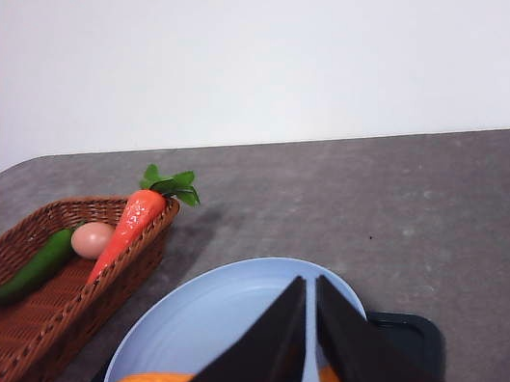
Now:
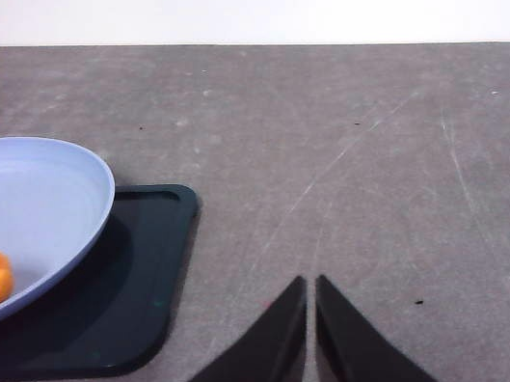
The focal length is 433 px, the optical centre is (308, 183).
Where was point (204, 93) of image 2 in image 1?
[425, 194]
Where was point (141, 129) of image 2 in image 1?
[371, 239]
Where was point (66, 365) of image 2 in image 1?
out of view
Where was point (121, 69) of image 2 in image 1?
[344, 167]
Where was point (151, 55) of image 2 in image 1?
[368, 149]
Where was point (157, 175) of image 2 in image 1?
[394, 297]
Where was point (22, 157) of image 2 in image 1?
[282, 275]
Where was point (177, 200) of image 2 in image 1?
[421, 336]
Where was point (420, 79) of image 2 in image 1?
out of view
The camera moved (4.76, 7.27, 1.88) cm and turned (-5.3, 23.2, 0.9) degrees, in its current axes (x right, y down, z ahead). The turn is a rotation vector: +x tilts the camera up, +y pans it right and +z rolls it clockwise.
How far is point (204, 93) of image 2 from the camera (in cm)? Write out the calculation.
In image 1: (425, 194)
Lens distortion: small
With the camera's turn undone = (425, 194) rotated by (5.3, -23.2, -0.9) degrees = (246, 153)
Disparity in y = 153 - 93 = 60 px
Pixels from centre = 153 - 183 = -30 px
Depth = (focal length * move down - pixels from centre * move ahead) / disparity = (433 * 7.27 - (-30) * 1.88) / 60 = (3147.91 - (-56.4)) / 60 = 3204.31 / 60 = 53.4 cm
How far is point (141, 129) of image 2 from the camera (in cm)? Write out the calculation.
In image 1: (371, 239)
Lens distortion: small
With the camera's turn undone = (371, 239) rotated by (5.3, -23.2, -0.9) degrees = (193, 199)
Disparity in y = 199 - 129 = 70 px
Pixels from centre = 199 - 183 = 16 px
Depth = (focal length * move down - pixels from centre * move ahead) / disparity = (433 * 7.27 - 16 * 1.88) / 70 = (3147.91 - 30.08) / 70 = 3117.83 / 70 = 44.5 cm
